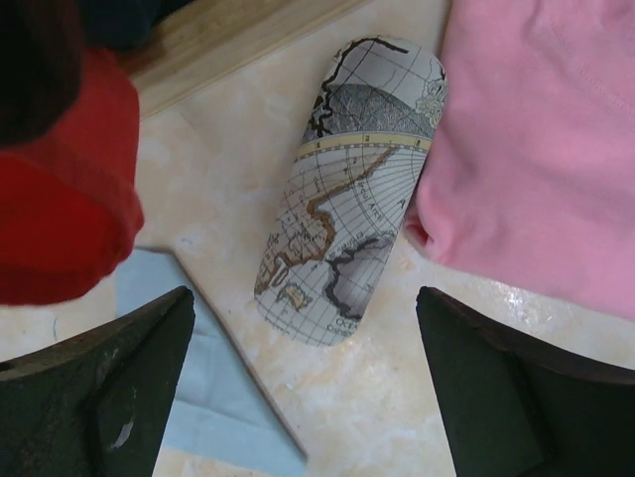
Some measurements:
- the map-patterned case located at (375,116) axial distance ahead of gripper: 78 mm
- viewer distance to the light blue cloth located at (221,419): 245 mm
- lateral correction for the map-patterned case: Right
